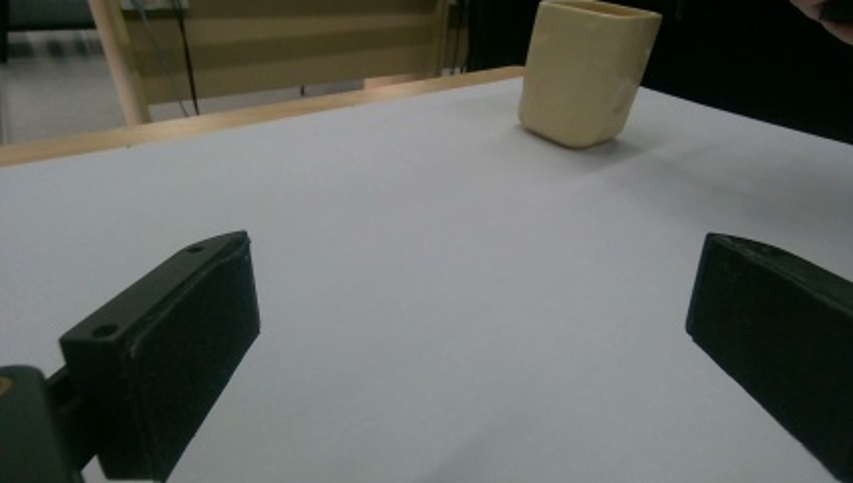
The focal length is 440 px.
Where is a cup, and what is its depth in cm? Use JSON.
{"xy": [594, 35], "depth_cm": 33.4}
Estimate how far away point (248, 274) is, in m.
0.091
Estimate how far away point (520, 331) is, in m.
0.206
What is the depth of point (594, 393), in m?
0.181
